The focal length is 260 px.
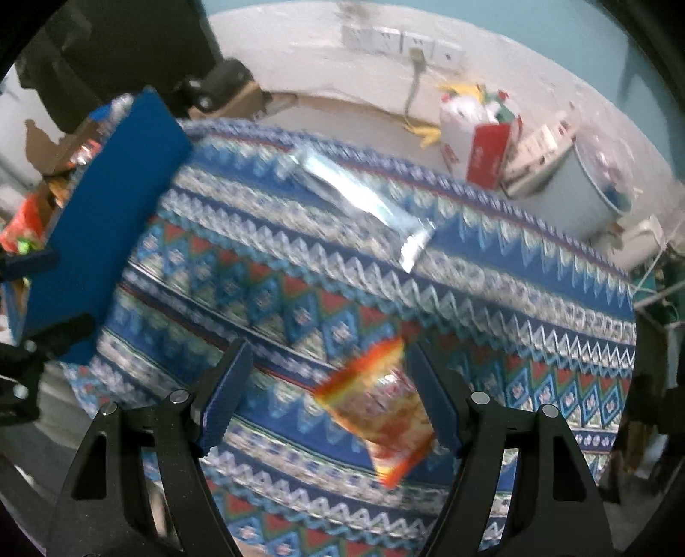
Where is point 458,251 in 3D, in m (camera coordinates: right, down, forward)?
(0.116, -0.023, 0.221)

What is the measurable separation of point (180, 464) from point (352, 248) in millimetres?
211

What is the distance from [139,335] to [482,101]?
2.496 feet

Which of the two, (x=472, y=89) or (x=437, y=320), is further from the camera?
(x=472, y=89)

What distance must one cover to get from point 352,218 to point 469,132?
430mm

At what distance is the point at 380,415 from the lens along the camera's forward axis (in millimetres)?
164

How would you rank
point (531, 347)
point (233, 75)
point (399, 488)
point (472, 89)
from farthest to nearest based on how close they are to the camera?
point (233, 75) > point (472, 89) > point (531, 347) > point (399, 488)

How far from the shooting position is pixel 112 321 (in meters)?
0.206

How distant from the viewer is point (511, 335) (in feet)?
0.656

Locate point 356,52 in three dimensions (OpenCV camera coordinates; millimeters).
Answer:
(73, -653, 559)

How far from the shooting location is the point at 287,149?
0.836 feet

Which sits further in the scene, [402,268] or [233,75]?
[233,75]

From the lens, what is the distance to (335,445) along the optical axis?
0.187 metres

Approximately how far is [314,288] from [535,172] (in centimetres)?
68.9

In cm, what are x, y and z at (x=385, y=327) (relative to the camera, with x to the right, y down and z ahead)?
(4.6, 4.2, 21.8)

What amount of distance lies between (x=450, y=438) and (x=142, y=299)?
0.910ft

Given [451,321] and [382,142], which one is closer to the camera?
[451,321]

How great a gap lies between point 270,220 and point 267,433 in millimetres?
195

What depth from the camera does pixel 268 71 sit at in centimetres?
72.3

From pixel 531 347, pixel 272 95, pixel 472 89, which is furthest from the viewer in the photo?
pixel 272 95

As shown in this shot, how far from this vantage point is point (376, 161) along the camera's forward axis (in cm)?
23.8

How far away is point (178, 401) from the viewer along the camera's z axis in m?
0.069

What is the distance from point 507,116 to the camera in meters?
0.445
